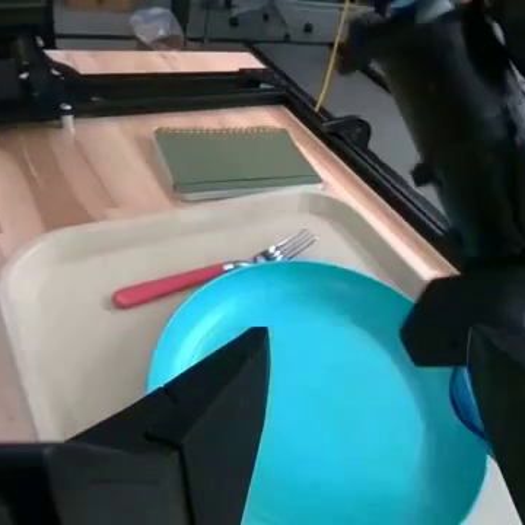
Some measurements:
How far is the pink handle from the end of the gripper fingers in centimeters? 32.5
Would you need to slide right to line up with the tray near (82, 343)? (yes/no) No.
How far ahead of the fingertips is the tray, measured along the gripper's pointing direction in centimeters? 21.0
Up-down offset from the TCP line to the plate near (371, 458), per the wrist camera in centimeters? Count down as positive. 19.5
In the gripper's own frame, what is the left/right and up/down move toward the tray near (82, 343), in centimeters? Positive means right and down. -19.5, 12.2
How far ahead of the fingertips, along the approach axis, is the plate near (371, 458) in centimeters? 17.4
